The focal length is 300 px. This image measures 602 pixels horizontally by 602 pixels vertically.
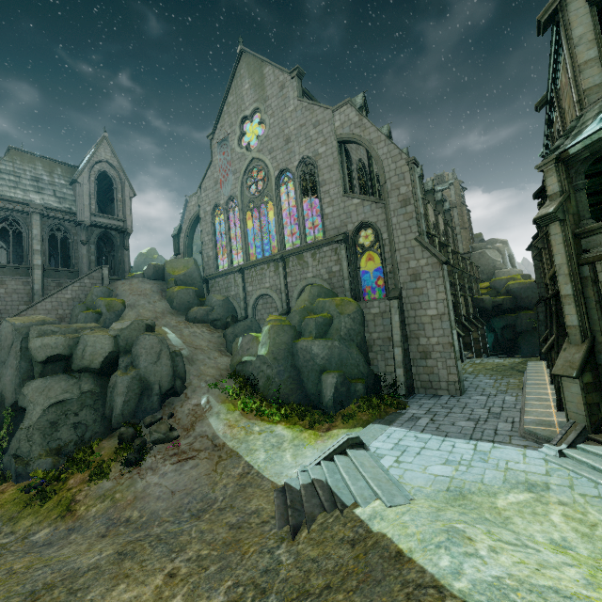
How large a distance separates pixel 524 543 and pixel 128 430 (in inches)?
606

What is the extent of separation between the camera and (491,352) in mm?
46281

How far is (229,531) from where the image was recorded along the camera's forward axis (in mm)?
8773

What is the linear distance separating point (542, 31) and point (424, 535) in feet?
55.3

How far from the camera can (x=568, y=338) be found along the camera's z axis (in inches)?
392

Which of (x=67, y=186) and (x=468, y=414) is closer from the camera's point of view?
(x=468, y=414)

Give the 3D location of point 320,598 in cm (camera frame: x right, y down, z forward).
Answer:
(34, 518, 523)

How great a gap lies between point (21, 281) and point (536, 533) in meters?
33.8

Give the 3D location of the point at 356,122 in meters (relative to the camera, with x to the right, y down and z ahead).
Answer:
(3.83, -12.20, 20.59)

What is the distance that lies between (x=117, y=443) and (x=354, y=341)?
13173mm

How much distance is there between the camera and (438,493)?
7.79m

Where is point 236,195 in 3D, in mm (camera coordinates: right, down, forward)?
(-6041, -9921, 28219)

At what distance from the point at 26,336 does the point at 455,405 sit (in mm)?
23765

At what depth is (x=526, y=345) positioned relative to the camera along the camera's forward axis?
41.6 meters

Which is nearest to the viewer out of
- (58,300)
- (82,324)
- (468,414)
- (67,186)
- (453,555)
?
(453,555)

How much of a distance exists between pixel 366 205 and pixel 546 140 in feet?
38.4

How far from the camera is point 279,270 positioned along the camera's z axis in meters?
24.1

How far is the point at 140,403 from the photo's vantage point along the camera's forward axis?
52.4 feet

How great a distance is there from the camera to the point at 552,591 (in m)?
4.11

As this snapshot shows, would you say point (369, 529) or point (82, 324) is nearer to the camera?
point (369, 529)

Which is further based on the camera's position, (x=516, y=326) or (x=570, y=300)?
(x=516, y=326)

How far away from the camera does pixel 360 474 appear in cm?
939

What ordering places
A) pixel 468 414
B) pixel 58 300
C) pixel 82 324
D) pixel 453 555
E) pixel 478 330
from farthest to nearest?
pixel 478 330 > pixel 58 300 > pixel 82 324 > pixel 468 414 > pixel 453 555
